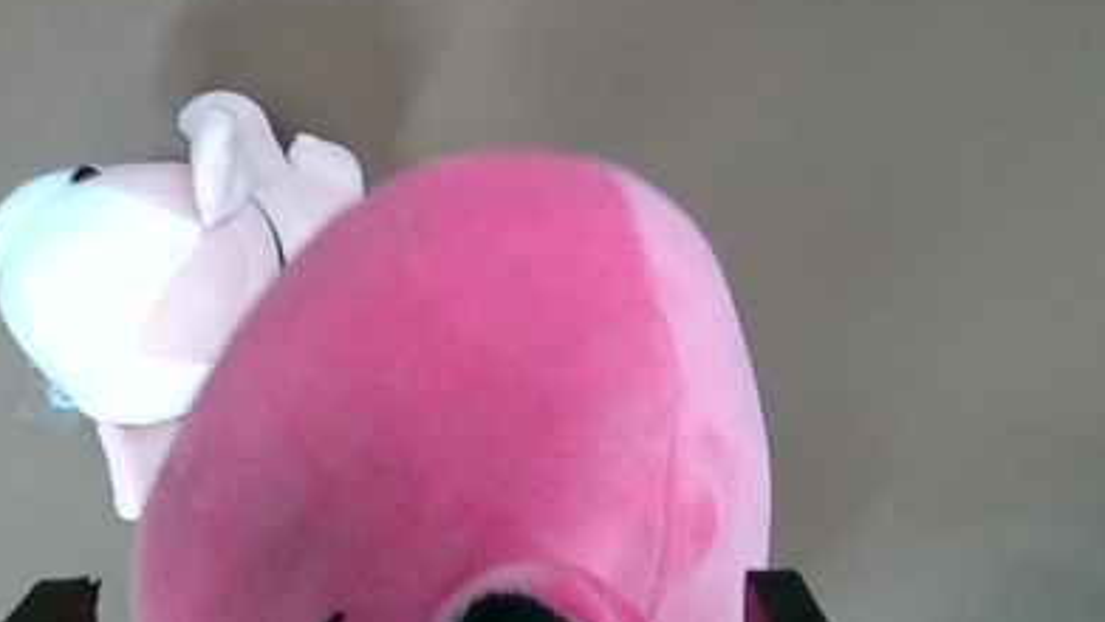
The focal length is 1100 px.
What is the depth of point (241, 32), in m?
0.532
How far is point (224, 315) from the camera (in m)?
0.412
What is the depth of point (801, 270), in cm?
58.7
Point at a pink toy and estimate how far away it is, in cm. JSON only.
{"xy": [450, 538], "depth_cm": 17.0}
